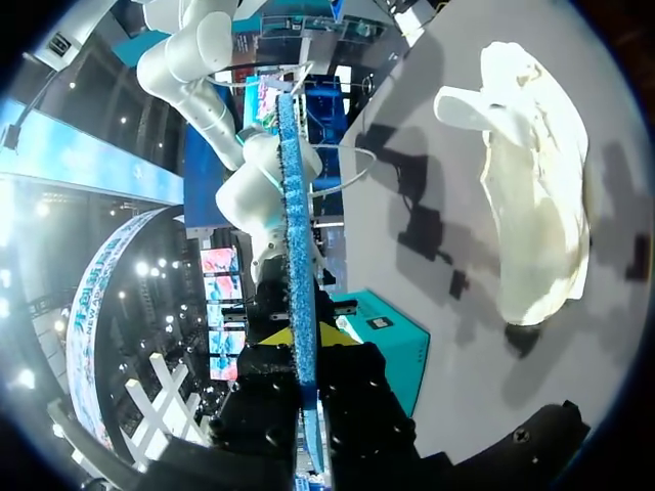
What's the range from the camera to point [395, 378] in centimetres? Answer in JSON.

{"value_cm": 37.5}

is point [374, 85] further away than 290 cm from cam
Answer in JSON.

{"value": false}

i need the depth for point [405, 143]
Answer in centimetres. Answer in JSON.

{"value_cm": 41.5}

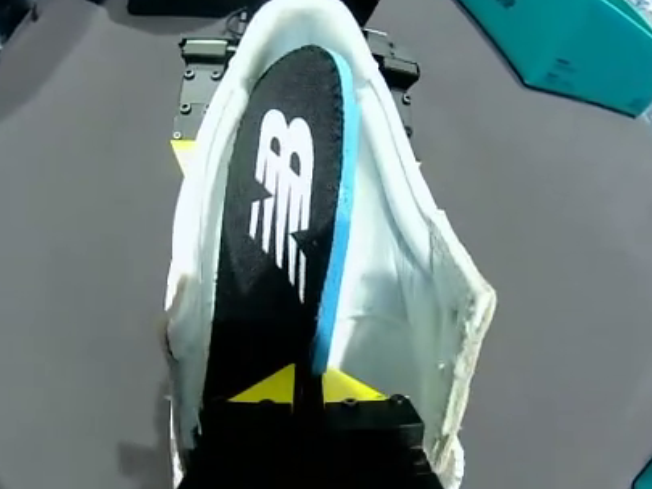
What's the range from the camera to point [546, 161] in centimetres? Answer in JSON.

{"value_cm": 25.1}

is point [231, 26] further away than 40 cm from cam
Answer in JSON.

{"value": false}

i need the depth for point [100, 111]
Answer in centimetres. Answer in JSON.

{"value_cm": 20.7}

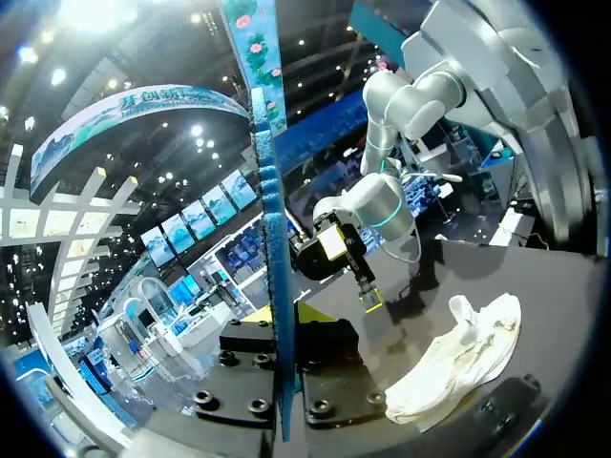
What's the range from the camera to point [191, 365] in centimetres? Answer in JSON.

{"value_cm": 348.2}

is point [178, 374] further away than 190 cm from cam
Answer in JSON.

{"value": true}

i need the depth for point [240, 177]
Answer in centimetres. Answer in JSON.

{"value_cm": 619.5}

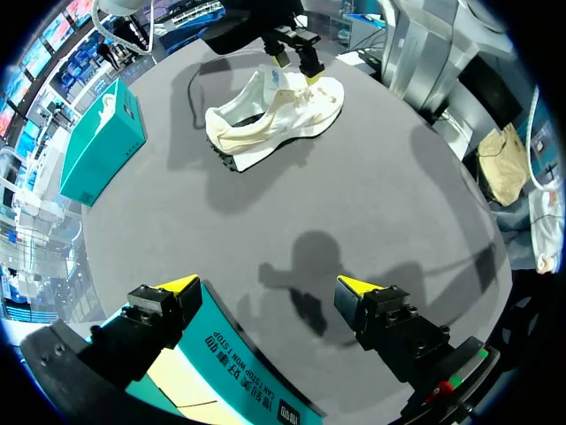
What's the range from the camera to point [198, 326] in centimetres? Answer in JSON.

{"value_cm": 18.8}

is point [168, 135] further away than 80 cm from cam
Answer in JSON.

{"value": false}

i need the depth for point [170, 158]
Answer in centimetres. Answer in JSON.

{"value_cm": 36.3}

